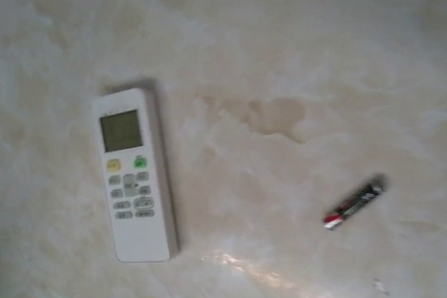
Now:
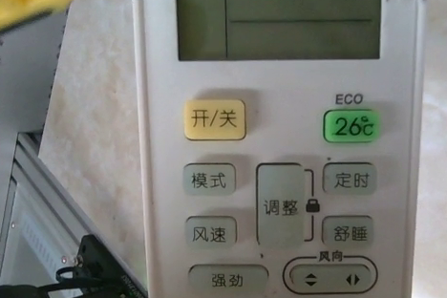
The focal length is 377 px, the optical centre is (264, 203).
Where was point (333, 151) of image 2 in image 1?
moved
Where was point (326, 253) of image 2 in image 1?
moved
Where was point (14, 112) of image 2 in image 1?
out of view
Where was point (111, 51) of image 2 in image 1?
out of view
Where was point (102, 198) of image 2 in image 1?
out of view
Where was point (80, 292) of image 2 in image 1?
out of view
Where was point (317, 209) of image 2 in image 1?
moved
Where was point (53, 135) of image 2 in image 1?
out of view
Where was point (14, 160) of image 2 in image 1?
out of view
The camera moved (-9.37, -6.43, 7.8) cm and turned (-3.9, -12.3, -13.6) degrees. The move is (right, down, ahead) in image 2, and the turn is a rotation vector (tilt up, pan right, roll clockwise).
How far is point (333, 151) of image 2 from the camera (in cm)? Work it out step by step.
Same point in image 1: it moved, so can't triangulate
Depth ≈ 7.0 cm
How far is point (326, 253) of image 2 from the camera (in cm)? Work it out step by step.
Same point in image 1: it moved, so can't triangulate
Depth ≈ 7.3 cm
